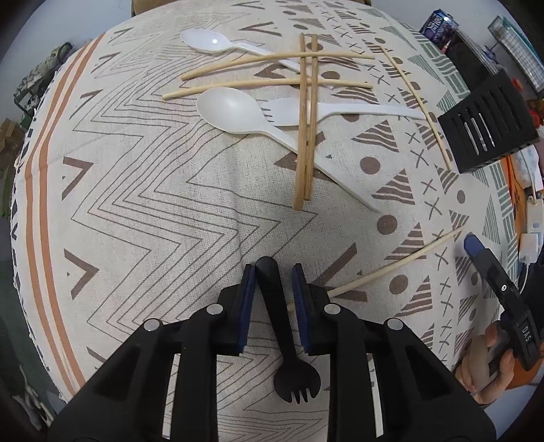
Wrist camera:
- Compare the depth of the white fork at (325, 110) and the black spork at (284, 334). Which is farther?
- The white fork is further.
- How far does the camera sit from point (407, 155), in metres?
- 0.151 metres or so.
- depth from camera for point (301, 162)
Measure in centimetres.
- 12.4 centimetres or so.
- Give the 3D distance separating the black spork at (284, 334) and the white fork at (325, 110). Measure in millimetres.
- Just about 165 millimetres.
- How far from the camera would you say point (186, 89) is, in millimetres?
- Estimated at 134 millimetres.
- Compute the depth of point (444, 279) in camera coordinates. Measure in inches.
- That's 5.4 inches.
